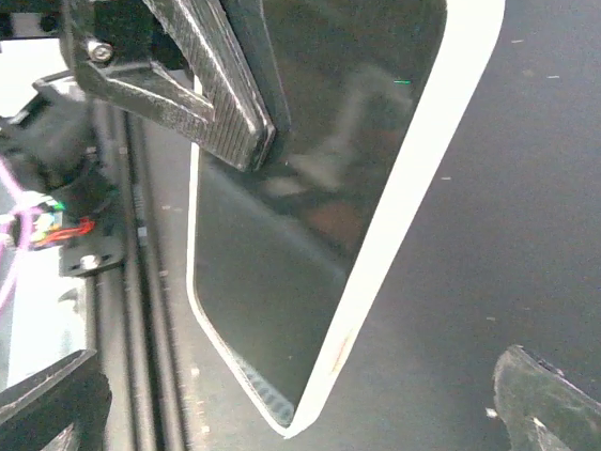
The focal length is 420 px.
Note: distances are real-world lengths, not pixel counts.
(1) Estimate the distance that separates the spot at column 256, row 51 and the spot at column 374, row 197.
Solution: 4.9 cm.
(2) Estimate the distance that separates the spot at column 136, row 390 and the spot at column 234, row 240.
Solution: 30.0 cm.
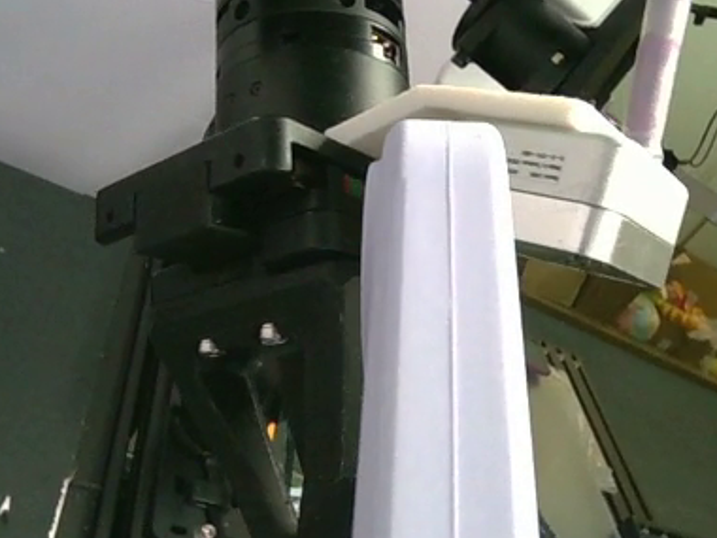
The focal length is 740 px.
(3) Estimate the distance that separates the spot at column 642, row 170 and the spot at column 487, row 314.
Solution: 7.9 cm.
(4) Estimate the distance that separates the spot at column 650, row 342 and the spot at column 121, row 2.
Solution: 324.5 cm.
